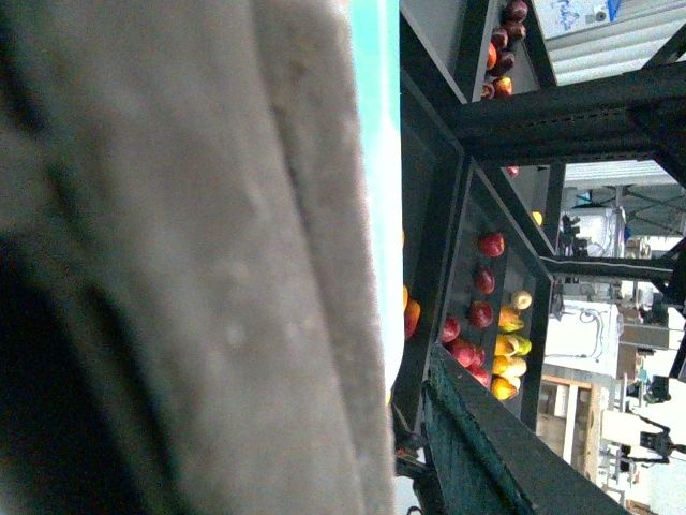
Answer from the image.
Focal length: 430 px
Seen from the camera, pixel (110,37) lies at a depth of 6 cm.
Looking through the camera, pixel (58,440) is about 6 cm away.
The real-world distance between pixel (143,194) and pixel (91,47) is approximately 2 cm.
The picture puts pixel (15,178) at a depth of 7 cm.
